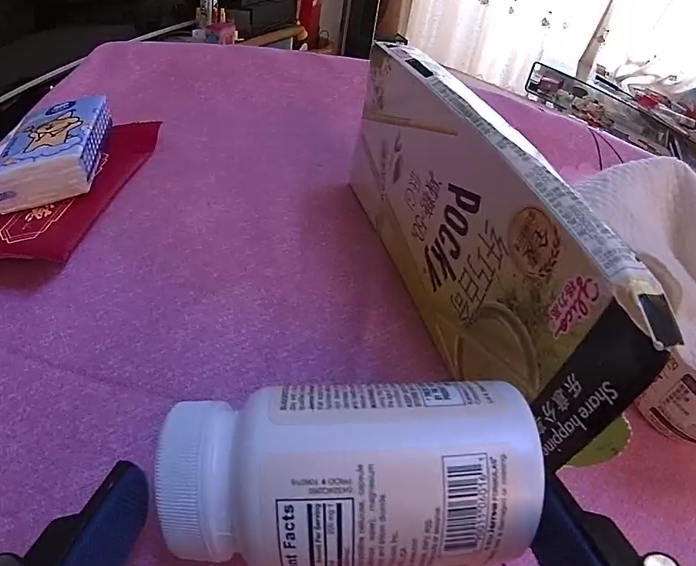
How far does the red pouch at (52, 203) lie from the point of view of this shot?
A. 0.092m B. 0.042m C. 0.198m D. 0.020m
C.
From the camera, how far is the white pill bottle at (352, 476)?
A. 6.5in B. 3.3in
B.
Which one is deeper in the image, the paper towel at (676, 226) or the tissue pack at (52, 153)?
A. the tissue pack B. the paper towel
A.
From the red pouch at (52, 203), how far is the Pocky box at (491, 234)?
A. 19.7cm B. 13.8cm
A.
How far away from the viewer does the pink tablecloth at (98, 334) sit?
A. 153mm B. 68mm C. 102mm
A.
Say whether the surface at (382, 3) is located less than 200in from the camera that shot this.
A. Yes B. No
A.
